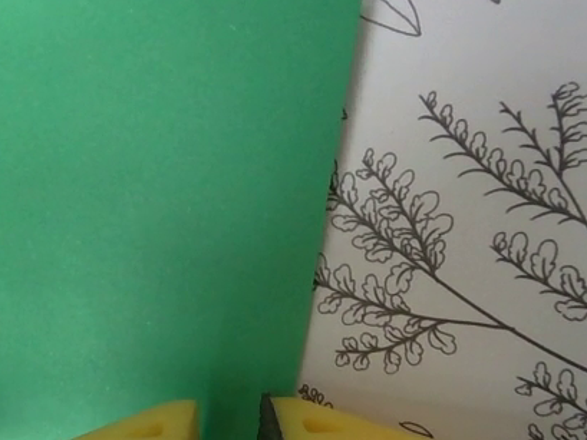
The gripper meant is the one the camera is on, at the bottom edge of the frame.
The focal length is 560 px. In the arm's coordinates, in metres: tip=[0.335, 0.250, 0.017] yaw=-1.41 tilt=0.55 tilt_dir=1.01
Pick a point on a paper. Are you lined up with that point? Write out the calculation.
Paper: at (50, 182)
Where the gripper would land: (233, 423)
Gap right in the picture ~ -0.026 m
Gap up in the picture ~ 0.041 m
Picture right, in the arm's axes = (cos(yaw), sin(yaw)) = (cos(-1.41), sin(-1.41)) = (0.160, -0.987)
Picture up, in the arm's axes = (-sin(yaw), cos(yaw)) = (0.987, 0.160)
Move = gap right * picture right + gap up * picture up = -0.026 * (0.160, -0.987) + 0.041 * (0.987, 0.160) = (0.036, 0.032) m
New position = tip + move = (0.335, 0.250) + (0.036, 0.032) = (0.371, 0.282) m
Distance to move = sqrt(0.036**2 + 0.032**2) = 0.048 m
Lined up (within 0.02 m)? 0.048 >= 0.02, so no
